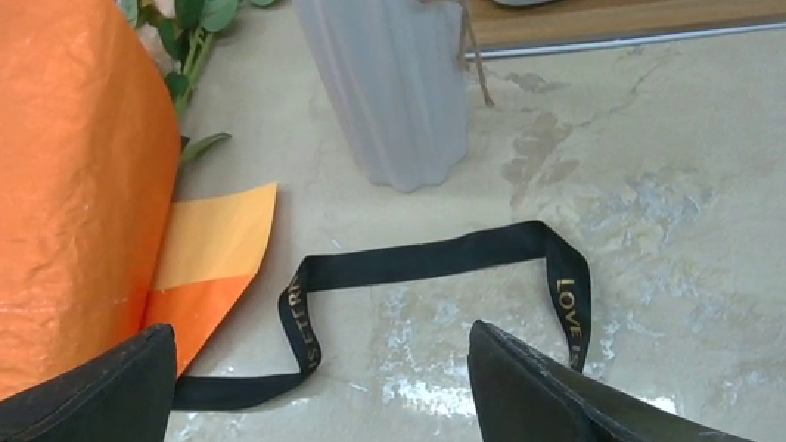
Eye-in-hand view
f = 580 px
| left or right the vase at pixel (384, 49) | right |
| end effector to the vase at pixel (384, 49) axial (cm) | 16.6 |
